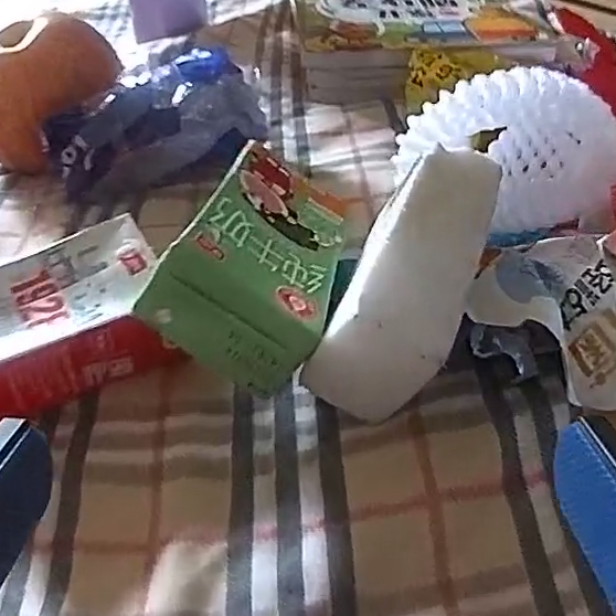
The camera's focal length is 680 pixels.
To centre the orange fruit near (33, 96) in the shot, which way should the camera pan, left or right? Left.
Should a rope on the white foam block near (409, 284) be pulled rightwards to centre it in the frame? No.
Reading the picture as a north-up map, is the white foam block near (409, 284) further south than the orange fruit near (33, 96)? Yes.
